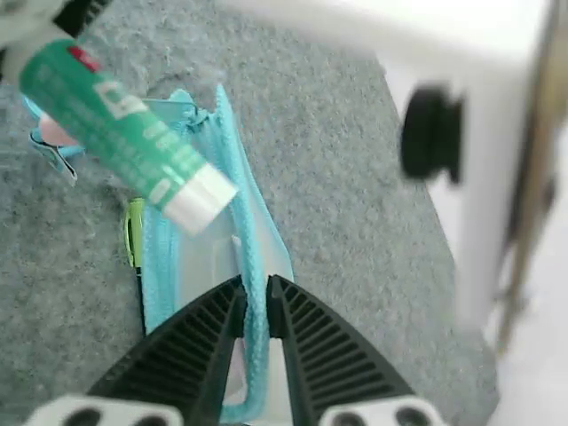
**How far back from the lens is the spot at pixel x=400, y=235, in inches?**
Looks like 18.0 inches.

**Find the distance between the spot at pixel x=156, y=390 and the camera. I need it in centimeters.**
8.1 centimeters, roughly.

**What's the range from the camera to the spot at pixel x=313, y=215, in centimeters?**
Roughly 35.3 centimeters from the viewpoint.

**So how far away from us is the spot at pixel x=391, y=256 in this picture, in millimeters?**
Roughly 439 millimeters from the viewpoint.

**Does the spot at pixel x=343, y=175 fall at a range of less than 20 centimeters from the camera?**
Nope.

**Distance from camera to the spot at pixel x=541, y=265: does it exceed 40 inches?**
Nope.

